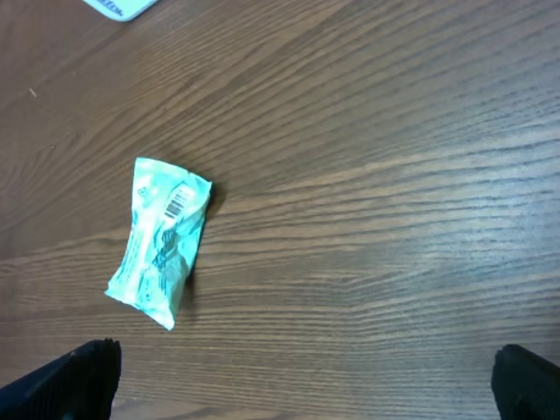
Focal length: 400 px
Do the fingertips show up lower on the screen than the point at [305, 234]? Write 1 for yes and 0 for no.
1
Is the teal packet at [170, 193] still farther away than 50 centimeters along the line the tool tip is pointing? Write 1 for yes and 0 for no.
0
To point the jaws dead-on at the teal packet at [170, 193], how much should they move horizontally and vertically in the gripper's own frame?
left by 4.4 inches; down by 1.7 inches
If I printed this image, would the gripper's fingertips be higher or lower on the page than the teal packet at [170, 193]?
lower
